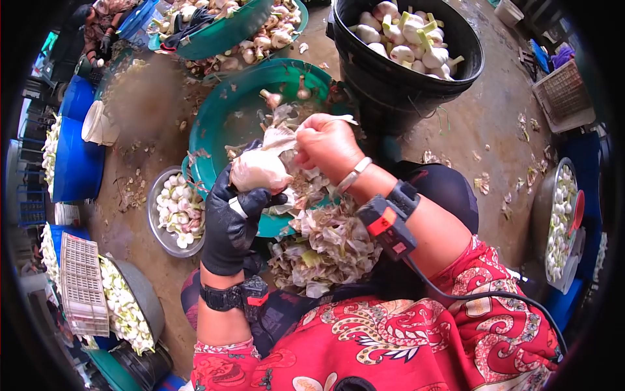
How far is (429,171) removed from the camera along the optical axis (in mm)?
284

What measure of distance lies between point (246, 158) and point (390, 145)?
0.53 m

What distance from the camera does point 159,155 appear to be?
0.78 m

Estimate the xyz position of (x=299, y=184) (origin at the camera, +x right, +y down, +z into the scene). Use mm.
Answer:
(-36, -12, 602)

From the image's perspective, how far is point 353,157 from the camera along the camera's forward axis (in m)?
0.23

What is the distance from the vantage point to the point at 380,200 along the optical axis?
185 millimetres

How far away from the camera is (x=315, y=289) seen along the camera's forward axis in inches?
24.30

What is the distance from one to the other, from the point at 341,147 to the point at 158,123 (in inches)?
41.08

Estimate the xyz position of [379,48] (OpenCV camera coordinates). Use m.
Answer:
(0.158, -0.322, 0.360)

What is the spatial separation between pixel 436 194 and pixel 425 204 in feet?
0.16

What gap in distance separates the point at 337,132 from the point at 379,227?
0.12 metres

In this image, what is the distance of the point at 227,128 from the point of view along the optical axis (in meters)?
0.66

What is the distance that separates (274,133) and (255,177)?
0.08m

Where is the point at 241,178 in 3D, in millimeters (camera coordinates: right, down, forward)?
(-77, -11, 210)

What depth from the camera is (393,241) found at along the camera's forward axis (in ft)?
0.59

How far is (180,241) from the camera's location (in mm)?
667

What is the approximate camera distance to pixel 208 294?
0.695 feet
